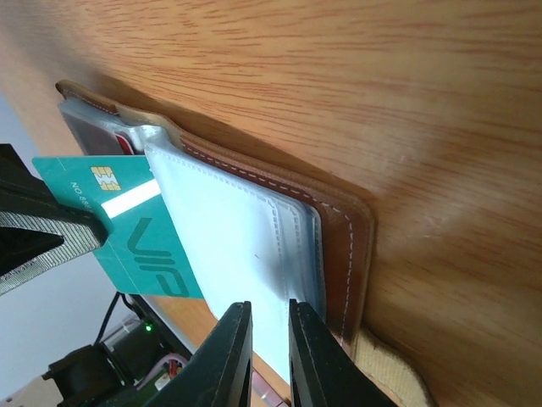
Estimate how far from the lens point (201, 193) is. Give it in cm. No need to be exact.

10cm, roughly.

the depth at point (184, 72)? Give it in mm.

Around 85mm.

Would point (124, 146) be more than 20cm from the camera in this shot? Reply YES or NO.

NO.

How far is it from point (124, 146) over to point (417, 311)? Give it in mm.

Looks like 101mm.

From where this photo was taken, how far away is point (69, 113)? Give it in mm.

About 135mm.

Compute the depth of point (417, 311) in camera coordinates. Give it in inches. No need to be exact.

Its depth is about 3in.

